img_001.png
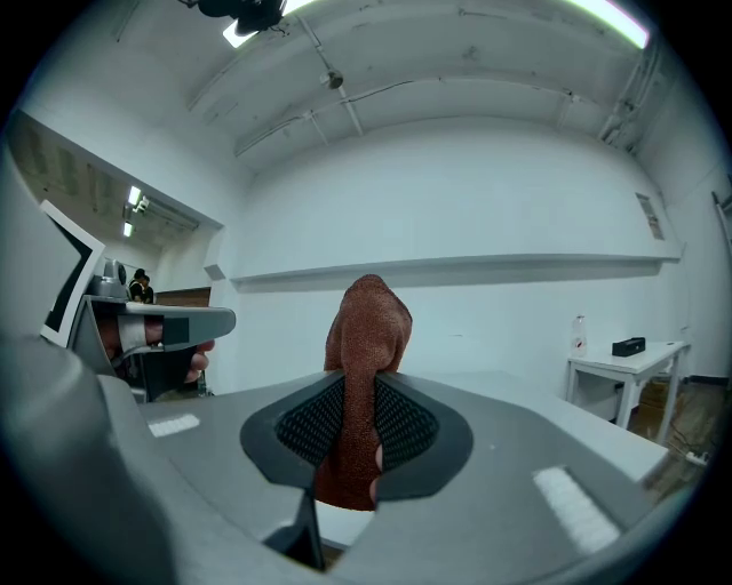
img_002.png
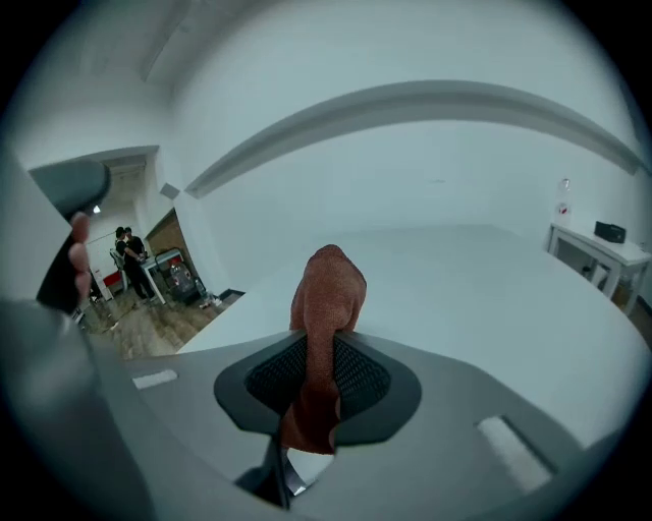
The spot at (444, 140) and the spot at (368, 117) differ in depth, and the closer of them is the spot at (444, 140).
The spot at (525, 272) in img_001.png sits 0.9 m from the camera.
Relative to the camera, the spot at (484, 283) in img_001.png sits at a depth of 1.0 m.
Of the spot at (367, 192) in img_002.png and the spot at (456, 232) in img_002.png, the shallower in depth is the spot at (456, 232) in img_002.png.
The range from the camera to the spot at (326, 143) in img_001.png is 1.5 m.
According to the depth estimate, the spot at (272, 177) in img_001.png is 1.8 m from the camera.
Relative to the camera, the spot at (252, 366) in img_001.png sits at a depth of 1.5 m.
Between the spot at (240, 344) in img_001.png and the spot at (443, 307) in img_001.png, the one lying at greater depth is the spot at (240, 344) in img_001.png.
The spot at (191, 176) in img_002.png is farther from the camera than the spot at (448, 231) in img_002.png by 0.5 m.
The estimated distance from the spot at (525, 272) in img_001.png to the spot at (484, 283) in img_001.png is 0.3 m.
